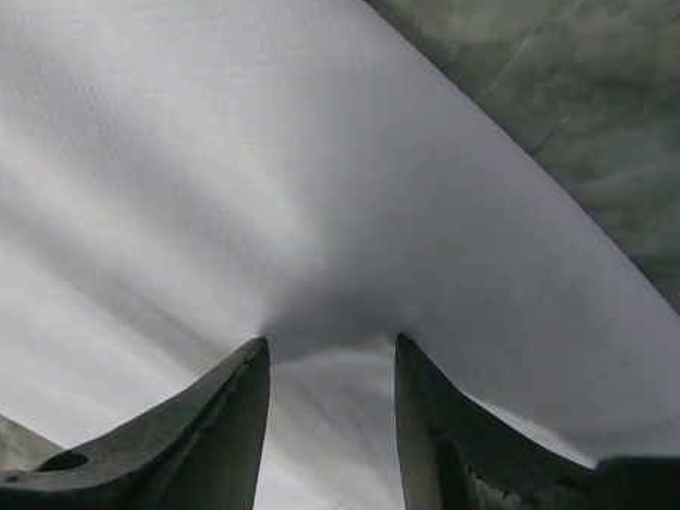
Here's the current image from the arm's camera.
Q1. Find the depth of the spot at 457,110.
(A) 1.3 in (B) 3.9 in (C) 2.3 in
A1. (B)

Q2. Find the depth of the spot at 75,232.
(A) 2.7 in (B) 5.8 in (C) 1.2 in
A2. (B)

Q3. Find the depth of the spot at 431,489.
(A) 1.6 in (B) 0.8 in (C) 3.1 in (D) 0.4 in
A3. (C)

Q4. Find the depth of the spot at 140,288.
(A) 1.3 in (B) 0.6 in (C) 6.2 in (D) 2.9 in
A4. (C)

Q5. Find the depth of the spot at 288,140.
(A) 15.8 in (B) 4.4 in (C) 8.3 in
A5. (B)

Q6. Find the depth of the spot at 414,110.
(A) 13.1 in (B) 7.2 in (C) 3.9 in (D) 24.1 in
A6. (C)

